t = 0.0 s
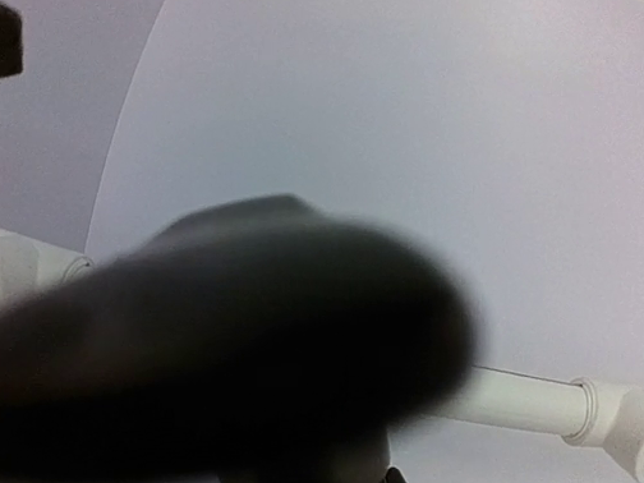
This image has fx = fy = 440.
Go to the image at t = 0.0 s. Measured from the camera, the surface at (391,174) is 51.8 centimetres away.
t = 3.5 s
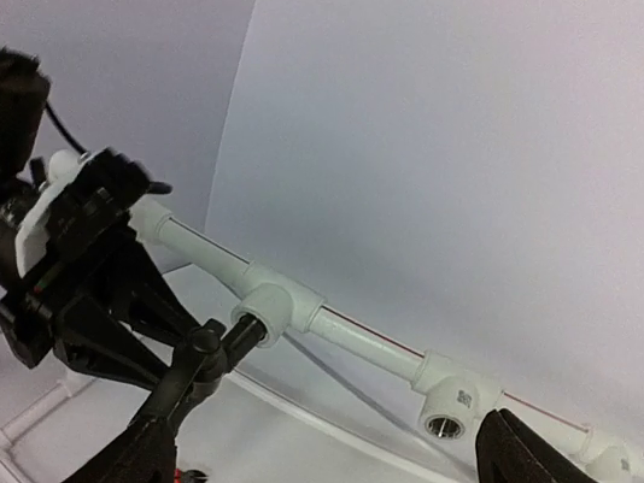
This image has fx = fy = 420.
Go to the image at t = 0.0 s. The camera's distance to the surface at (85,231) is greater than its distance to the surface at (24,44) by 19.4 centimetres.
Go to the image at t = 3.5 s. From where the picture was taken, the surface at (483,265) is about 56.1 centimetres away.
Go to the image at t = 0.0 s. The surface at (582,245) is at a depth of 46.0 centimetres.
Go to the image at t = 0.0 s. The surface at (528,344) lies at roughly 46.4 centimetres from the camera.
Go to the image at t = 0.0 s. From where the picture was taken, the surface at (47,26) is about 43.0 centimetres away.
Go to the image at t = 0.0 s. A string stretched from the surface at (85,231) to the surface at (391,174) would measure 45.3 centimetres.
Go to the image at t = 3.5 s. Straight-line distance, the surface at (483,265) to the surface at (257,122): 47.0 centimetres.
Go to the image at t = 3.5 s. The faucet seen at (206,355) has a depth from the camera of 19.6 centimetres.
